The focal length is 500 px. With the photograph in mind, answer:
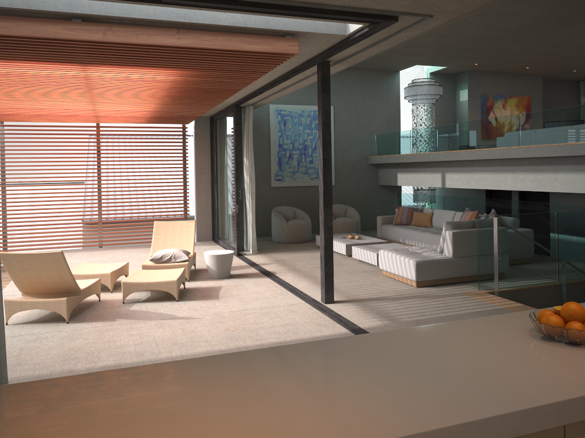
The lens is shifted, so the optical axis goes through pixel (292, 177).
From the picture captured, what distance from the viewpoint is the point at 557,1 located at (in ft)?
27.0

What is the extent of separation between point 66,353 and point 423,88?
36.3ft

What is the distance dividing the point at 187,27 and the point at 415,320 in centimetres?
376

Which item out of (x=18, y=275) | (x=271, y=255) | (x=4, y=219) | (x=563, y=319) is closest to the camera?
(x=563, y=319)

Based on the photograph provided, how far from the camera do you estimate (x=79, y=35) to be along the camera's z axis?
4.23m

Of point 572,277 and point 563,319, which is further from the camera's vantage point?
point 572,277

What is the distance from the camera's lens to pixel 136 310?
6.05 m

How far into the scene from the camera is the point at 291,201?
502 inches

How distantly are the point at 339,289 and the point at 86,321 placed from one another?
10.4 feet

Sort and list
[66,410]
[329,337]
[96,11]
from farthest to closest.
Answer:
[329,337]
[96,11]
[66,410]

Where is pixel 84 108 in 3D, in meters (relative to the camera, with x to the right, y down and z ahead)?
(-3.57, -1.17, 8.68)

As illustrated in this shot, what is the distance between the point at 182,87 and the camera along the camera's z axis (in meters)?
6.71

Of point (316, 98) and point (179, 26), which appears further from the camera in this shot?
point (316, 98)

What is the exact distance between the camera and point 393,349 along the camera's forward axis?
202 cm

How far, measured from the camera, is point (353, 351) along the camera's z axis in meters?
2.01

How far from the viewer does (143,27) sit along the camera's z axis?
173 inches

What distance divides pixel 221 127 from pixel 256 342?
6.69m

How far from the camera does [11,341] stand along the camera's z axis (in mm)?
5007

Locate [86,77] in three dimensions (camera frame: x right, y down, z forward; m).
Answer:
(-2.41, -1.16, 5.90)

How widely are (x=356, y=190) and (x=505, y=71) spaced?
5419 millimetres

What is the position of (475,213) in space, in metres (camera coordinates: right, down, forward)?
(3.23, 0.64, 8.92)

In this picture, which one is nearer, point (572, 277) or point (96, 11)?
point (96, 11)

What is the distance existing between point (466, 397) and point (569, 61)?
1365cm
